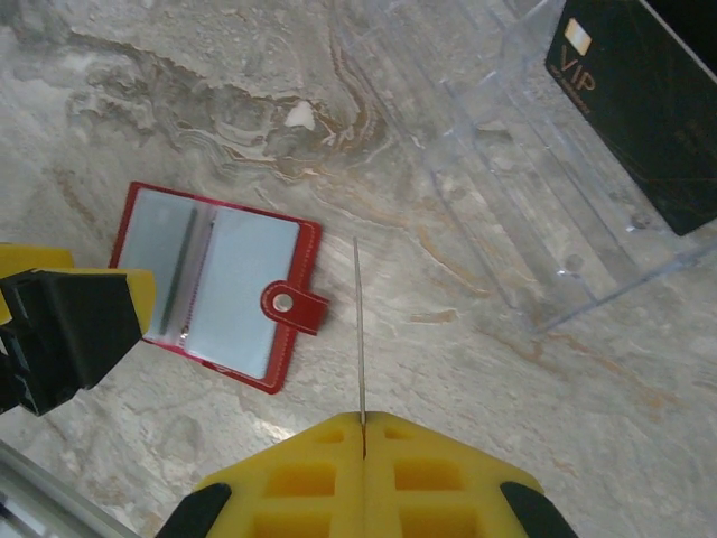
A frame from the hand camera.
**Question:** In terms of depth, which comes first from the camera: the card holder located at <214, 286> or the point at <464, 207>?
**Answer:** The point at <464, 207>

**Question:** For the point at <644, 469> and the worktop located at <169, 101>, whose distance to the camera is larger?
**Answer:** The worktop located at <169, 101>

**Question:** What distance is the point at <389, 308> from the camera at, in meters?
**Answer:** 0.239 m

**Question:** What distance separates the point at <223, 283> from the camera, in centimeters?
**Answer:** 28.1 cm

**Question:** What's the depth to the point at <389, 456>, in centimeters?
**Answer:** 7.2 cm

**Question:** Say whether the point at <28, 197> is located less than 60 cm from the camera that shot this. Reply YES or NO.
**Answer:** YES

